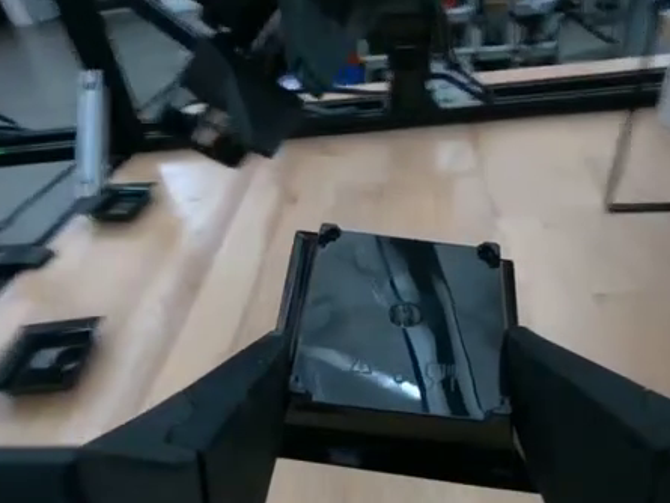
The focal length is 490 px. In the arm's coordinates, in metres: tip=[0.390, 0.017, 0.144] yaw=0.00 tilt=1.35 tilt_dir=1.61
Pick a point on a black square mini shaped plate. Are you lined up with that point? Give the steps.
Black square mini shaped plate: at (398, 326)
Going straight down, the gripper lands at: (390, 348)
Gap right in the picture ≈ 0.002 m
Gap up in the picture ≈ 0.003 m
Picture right, in the arm's axes = (cos(yaw), sin(yaw)) = (cos(0.00), sin(0.00)) = (1.000, 0.000)
Picture up, in the arm's axes = (-sin(yaw), cos(yaw)) = (0.000, 1.000)
Move = gap right * picture right + gap up * picture up = 0.002 * (1.000, 0.000) + 0.003 * (0.000, 1.000) = (0.002, 0.003) m
Target = tip + move = (0.390, 0.017) + (0.002, 0.003) = (0.392, 0.020) m
Length of the move = sqrt(0.002^2 + 0.003^2) = 0.004 m
Lined up (within 0.02 m)? 0.004 < 0.02, so yes
